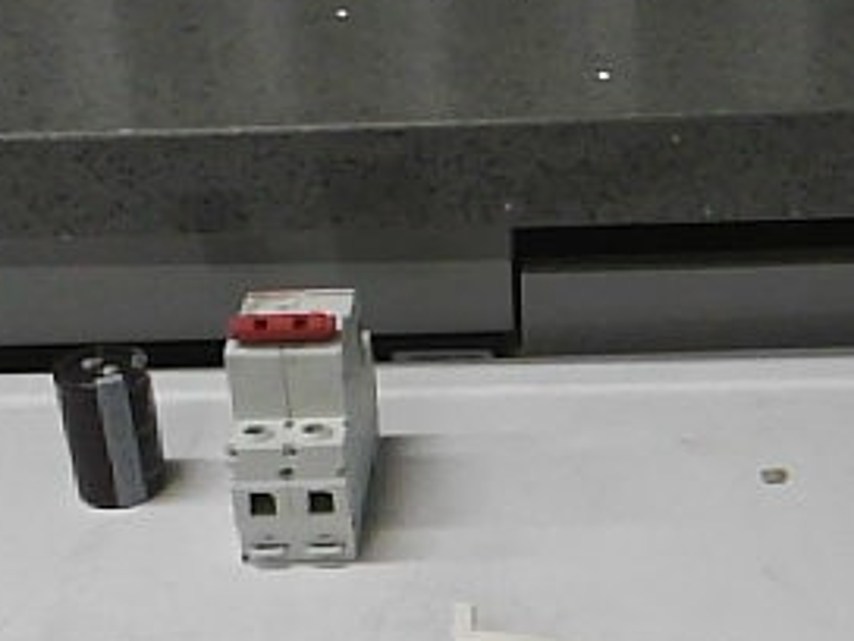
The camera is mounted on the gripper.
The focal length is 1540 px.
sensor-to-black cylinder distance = 48.8 cm.
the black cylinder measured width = 2.7 cm.
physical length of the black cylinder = 5.2 cm.
